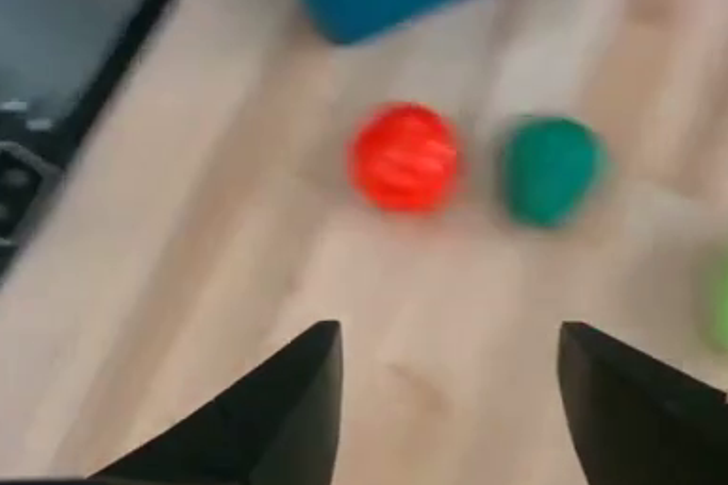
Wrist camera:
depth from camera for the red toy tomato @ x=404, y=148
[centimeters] about 28.5cm
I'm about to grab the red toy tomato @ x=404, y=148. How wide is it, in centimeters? about 5.1cm
